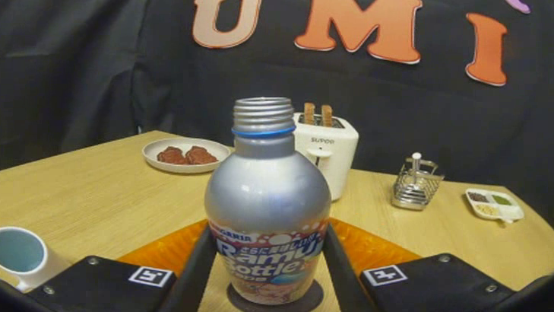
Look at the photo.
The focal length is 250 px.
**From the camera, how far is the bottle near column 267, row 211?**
Depth: 105 mm.

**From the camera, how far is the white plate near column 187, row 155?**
Depth: 565 mm.

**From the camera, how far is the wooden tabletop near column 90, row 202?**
Depth: 324 mm.

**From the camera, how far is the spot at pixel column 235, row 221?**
Depth: 108 mm.

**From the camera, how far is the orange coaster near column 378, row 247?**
Depth: 110 mm.

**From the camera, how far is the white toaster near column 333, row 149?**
Depth: 393 mm.

